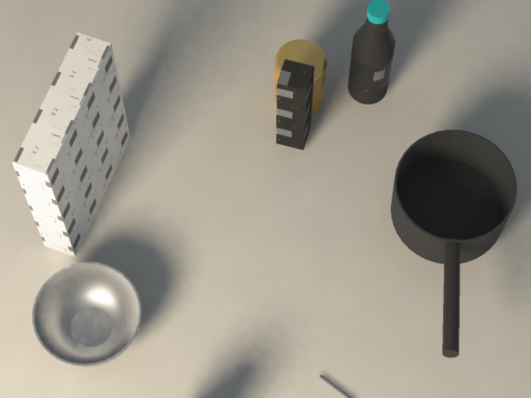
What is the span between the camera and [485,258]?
6.814ft

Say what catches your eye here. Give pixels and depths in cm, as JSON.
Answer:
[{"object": "bottle", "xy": [372, 55], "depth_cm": 203.8}, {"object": "box", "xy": [294, 104], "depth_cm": 201.1}]

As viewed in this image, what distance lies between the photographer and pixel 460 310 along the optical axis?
80.57 inches

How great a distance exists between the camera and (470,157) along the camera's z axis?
2.110 m

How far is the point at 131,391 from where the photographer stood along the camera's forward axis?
2.001 meters

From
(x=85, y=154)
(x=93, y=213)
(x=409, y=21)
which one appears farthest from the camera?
(x=409, y=21)

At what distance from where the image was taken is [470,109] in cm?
216.8

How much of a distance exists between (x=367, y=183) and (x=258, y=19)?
316 millimetres

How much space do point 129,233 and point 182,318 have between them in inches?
5.92

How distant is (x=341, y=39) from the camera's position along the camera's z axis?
7.265ft

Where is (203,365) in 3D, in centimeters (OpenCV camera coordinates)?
(-8.5, 23.0, 201.6)

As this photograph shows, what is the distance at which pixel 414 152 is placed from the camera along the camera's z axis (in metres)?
2.066

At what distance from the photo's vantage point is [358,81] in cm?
211.8

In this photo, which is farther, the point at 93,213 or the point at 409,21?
the point at 409,21

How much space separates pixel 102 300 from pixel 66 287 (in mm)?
54

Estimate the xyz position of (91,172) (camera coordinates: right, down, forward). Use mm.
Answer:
(-239, -37, 2007)

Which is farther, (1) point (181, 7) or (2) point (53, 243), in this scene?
(1) point (181, 7)

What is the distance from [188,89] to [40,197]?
14.65 inches
